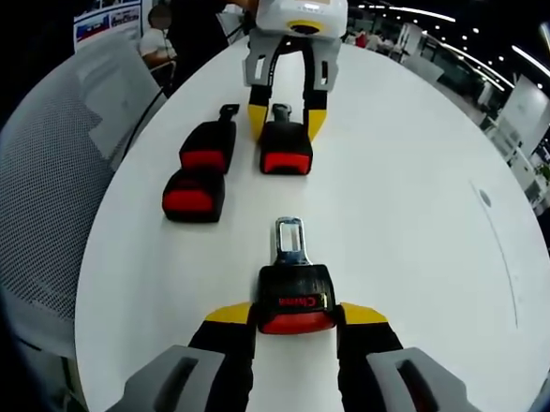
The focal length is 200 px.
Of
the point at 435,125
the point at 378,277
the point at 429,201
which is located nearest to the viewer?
the point at 378,277

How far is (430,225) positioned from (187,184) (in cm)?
26.5

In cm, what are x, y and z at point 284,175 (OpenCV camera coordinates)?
(1.0, -3.2, 20.8)

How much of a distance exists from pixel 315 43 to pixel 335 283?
238mm

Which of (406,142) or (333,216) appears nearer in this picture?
(333,216)

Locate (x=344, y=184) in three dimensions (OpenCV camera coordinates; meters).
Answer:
(0.076, -0.023, 0.207)

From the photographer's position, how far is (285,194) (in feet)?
0.64

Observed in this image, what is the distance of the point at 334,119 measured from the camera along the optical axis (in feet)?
0.94

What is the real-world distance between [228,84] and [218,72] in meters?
0.10

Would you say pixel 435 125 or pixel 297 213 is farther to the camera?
pixel 435 125

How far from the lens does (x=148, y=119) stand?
10.87 inches

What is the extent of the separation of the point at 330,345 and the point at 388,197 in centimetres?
17.1

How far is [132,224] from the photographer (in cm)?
16.2

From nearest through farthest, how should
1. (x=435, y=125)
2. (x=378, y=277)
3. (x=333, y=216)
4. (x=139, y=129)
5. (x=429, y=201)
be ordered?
(x=378, y=277), (x=333, y=216), (x=429, y=201), (x=139, y=129), (x=435, y=125)

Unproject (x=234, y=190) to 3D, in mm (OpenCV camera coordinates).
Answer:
(-40, -15, 192)

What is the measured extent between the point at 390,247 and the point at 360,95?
0.37 meters

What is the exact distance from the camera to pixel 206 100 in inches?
11.85

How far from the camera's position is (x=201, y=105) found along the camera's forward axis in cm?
29.1

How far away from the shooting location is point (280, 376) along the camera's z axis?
10.4cm

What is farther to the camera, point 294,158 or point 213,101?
point 213,101

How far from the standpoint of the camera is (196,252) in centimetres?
15.4

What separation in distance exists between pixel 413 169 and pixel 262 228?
0.24 meters

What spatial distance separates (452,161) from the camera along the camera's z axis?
11.03 inches
